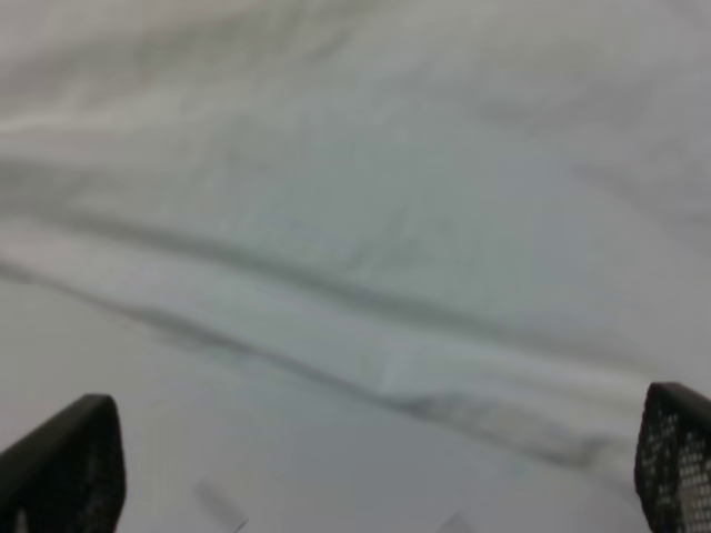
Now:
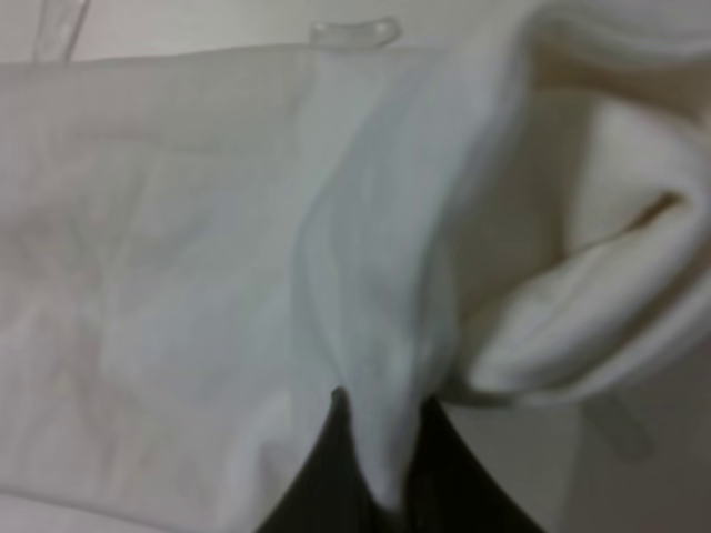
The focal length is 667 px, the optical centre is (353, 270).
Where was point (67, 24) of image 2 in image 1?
out of view
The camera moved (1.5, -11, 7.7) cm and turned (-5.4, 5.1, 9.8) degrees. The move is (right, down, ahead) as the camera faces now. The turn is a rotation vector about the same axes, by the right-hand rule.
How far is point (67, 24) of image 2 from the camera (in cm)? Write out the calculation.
In image 1: out of view, so can't triangulate
Depth ≈ 23.2 cm
